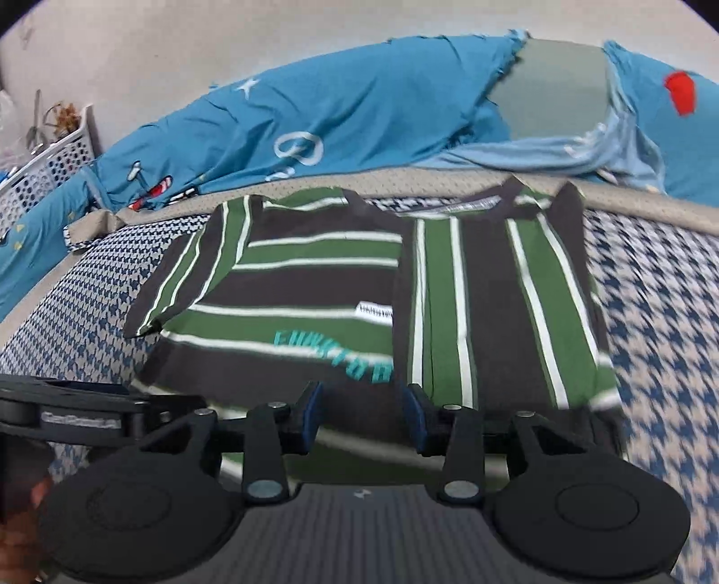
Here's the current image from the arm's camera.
Is the point at 265,293 nearer to the camera than the point at 165,186, or the other way round?
A: the point at 165,186
B: the point at 265,293
Answer: B
What is the depth separation between the point at 258,309 and the point at 137,249, the farther of the two?
A: 9cm
B: 18cm
Answer: B
Could you estimate how far the point at 170,276 is from the camera?
A: 34cm
B: 5cm
C: 18cm
D: 10cm
Answer: A
